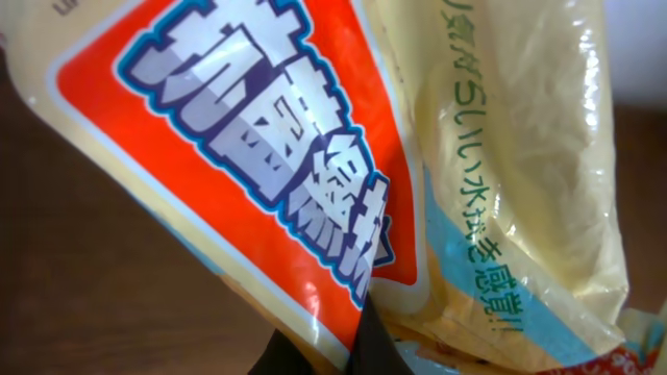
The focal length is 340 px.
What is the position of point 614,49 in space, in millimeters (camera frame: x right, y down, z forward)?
(515, -256, 616)

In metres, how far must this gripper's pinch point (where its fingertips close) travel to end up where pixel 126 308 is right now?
0.351

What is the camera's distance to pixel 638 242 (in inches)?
24.52

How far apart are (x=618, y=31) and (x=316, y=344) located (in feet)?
2.506

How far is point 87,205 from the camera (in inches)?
14.81

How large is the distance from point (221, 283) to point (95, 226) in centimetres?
15.2

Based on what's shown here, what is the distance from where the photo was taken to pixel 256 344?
14.89 inches

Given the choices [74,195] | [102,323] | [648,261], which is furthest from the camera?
[648,261]

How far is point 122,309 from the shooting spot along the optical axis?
0.352m

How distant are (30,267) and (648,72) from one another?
1.077 metres

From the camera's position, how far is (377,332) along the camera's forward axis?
0.233 ft

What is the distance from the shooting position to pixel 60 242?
0.357 meters

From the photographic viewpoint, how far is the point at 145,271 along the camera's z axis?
37.1cm

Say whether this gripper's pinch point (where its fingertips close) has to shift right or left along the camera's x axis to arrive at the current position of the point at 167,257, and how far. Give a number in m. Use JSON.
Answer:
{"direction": "left", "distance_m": 0.189}

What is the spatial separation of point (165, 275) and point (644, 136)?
38.54 inches

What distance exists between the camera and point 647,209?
664 millimetres

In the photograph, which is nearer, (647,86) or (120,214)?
(120,214)

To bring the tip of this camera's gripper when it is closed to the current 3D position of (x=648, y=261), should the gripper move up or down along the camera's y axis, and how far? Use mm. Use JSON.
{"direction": "down", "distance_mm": 100}

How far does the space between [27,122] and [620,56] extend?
951 mm

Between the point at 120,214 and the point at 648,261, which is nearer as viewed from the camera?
the point at 120,214

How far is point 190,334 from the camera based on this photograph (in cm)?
36.2

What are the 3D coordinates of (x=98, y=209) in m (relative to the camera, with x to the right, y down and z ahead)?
(-0.266, 0.024, 0.378)

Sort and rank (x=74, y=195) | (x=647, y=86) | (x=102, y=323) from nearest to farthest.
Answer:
1. (x=102, y=323)
2. (x=74, y=195)
3. (x=647, y=86)

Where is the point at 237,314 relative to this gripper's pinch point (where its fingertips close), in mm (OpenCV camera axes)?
(-110, 109, 288)

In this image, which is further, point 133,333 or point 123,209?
point 123,209

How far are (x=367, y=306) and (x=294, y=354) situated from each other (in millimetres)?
25

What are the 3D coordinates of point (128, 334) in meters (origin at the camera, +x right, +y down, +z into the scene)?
(-0.213, 0.151, 0.346)
